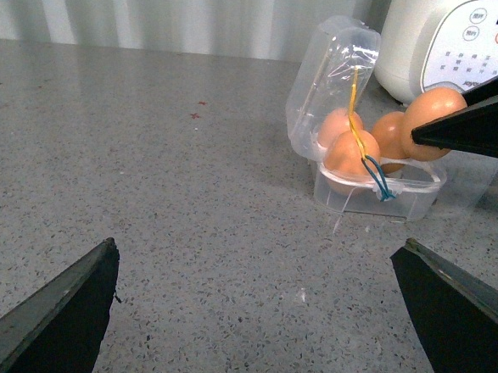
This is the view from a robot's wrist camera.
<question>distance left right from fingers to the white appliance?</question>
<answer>254 mm to the right</answer>
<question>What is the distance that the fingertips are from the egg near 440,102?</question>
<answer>Roughly 214 mm</answer>
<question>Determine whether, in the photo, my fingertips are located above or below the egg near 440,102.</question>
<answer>Below</answer>
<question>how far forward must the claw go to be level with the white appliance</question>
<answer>Roughly 370 mm</answer>
